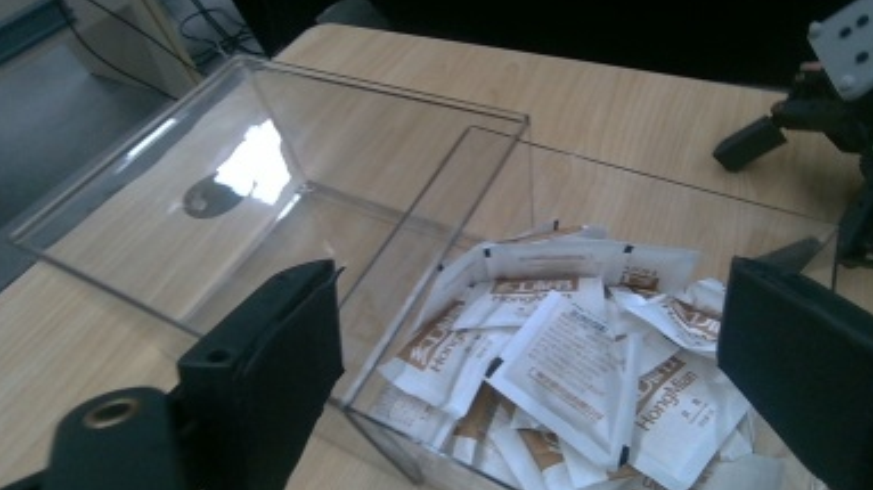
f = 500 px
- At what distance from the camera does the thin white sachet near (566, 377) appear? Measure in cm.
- About 19.3 centimetres
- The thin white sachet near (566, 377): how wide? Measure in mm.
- About 43 millimetres
